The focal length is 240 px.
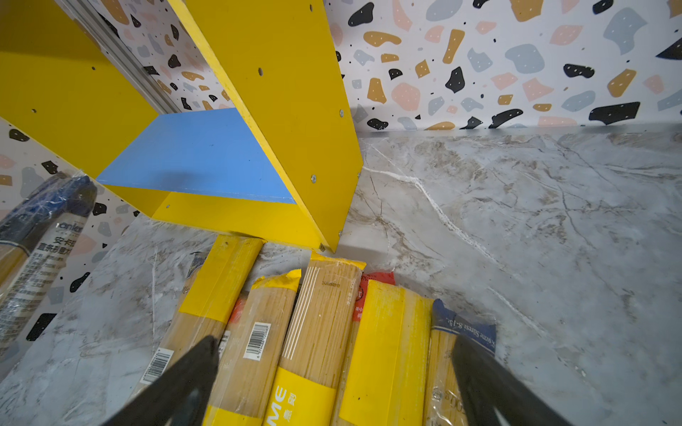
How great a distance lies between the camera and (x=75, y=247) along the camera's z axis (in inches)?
23.21

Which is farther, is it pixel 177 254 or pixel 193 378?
pixel 177 254

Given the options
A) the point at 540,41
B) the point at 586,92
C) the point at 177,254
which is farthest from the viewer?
the point at 177,254

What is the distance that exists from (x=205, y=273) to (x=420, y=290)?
1.130 feet

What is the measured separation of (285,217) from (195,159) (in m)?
0.183

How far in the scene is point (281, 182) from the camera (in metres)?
0.322

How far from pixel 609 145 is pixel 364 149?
0.391 m

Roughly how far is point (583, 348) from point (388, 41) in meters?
0.483

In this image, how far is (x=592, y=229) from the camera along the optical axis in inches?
12.24

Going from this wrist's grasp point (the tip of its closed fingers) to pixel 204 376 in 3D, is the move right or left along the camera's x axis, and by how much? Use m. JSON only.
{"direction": "left", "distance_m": 0.045}

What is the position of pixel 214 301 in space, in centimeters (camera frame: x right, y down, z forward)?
(-19.0, 13.3, 37.4)

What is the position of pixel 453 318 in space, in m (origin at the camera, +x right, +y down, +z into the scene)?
(0.131, 0.114, 0.267)

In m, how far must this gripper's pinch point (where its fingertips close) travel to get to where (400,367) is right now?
0.207

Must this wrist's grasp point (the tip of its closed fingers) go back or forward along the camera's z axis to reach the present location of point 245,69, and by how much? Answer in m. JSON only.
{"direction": "forward", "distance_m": 0.103}

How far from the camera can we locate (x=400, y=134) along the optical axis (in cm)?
52.3

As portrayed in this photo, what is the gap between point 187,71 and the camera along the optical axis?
621 millimetres

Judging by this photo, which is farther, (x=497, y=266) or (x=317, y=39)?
(x=497, y=266)

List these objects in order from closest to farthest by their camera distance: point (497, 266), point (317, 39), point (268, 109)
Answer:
1. point (268, 109)
2. point (317, 39)
3. point (497, 266)

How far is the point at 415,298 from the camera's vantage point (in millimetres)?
301

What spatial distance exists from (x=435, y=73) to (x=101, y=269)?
82.5 cm

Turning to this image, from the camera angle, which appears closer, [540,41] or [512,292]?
[512,292]

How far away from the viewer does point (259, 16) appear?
8.11 inches

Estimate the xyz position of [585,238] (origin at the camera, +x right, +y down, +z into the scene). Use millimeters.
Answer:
(322, 34, 308)

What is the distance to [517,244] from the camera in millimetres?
327

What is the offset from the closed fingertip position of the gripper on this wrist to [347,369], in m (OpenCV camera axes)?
(0.015, 0.120, 0.179)

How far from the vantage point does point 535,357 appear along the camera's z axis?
260 millimetres

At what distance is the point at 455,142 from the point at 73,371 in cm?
79.7
